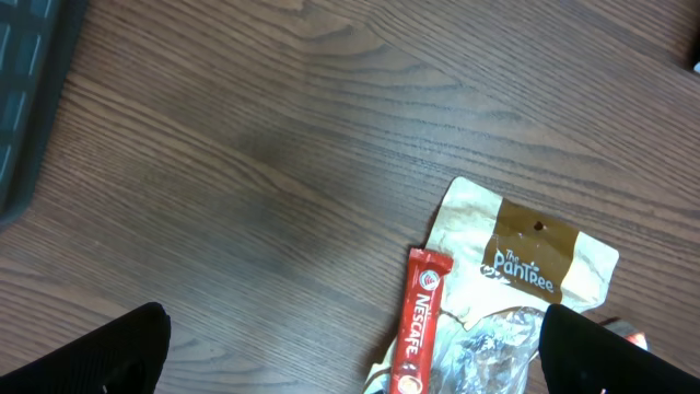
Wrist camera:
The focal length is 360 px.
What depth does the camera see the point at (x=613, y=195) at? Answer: The distance from the camera to the point at (x=613, y=195) comes out to 0.290 m.
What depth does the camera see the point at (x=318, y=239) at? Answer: The distance from the camera to the point at (x=318, y=239) comes out to 0.288 m.
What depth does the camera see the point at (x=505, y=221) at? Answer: The distance from the camera to the point at (x=505, y=221) comes out to 0.283 m.
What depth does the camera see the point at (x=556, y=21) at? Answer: The distance from the camera to the point at (x=556, y=21) comes out to 0.266 m.
